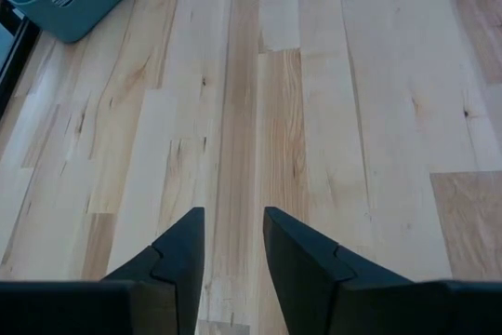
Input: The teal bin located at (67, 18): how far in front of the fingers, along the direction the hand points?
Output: 35.3 cm.
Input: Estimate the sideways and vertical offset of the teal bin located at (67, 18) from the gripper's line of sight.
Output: Left 20.3 cm, then up 11.1 cm.
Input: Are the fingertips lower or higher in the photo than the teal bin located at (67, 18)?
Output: Lower.
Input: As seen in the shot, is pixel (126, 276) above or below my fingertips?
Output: Below.
